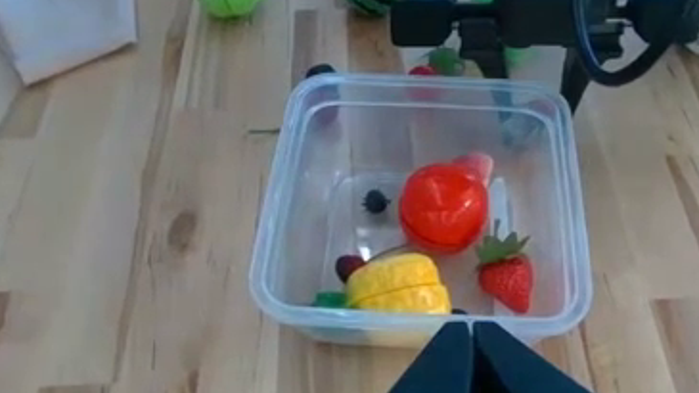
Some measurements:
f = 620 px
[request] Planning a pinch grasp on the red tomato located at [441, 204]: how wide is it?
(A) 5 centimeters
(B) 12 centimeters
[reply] A
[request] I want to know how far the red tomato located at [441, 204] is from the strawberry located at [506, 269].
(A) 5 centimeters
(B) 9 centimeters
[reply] A
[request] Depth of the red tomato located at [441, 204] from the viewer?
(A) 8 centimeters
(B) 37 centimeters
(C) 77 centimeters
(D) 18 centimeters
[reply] B
